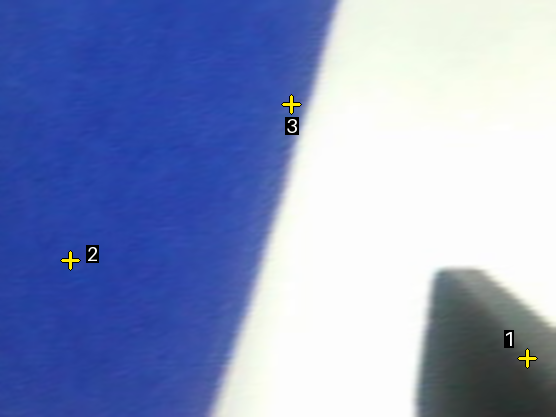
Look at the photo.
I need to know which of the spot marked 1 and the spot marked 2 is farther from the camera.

The spot marked 2.

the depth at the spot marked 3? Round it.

25 cm.

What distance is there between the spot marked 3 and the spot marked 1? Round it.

15 cm.

